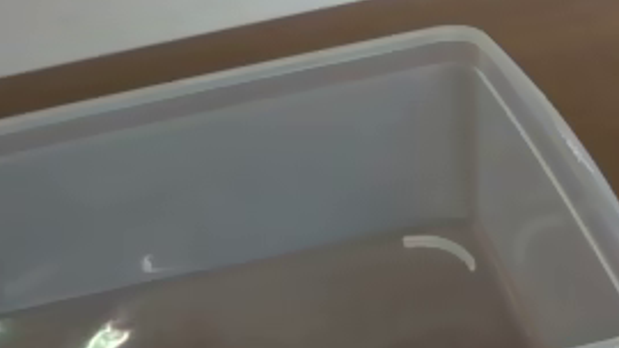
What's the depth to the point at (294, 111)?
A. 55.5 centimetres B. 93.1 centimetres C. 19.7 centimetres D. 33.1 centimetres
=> D
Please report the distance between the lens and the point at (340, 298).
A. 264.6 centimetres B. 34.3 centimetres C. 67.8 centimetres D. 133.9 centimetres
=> B
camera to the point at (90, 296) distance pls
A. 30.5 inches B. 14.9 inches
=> B
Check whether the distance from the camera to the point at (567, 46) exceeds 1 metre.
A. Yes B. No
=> B
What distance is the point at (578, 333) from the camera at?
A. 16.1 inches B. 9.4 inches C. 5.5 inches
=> B
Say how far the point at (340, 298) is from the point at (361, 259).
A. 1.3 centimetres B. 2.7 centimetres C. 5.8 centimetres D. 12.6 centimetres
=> B
